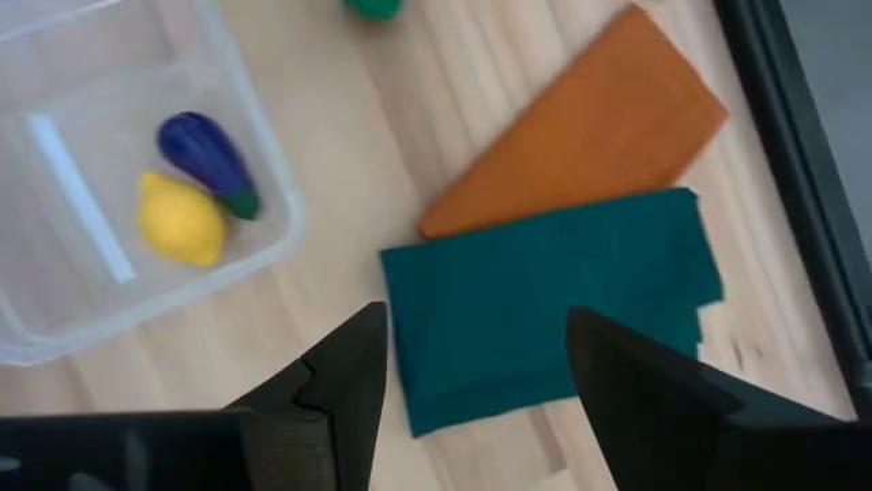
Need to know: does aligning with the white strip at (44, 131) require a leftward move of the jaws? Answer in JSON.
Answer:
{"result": true}
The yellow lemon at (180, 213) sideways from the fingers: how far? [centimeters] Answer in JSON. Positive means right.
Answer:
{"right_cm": -15.4}
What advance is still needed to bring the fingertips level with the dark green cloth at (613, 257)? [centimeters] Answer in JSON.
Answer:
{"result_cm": 19.9}
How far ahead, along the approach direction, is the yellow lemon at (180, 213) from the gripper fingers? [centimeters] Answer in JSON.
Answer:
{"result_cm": 14.6}
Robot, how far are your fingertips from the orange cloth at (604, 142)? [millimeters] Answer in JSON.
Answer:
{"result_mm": 262}
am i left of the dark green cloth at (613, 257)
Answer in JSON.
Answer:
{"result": true}
